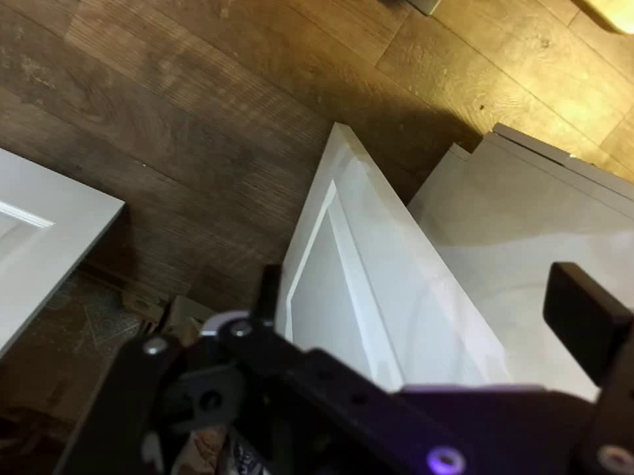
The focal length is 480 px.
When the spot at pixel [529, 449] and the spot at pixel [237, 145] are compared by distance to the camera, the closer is the spot at pixel [529, 449].
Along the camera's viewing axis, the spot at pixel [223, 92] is 103.5 cm out.
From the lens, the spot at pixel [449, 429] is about 8.2 cm away.
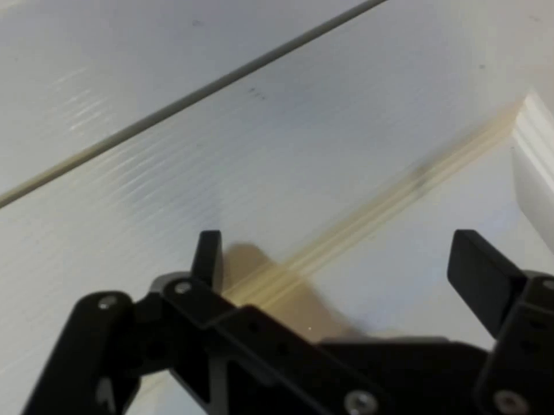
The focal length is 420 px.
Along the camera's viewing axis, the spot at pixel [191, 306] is 10.6 cm out.
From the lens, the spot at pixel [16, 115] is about 18.1 cm away.
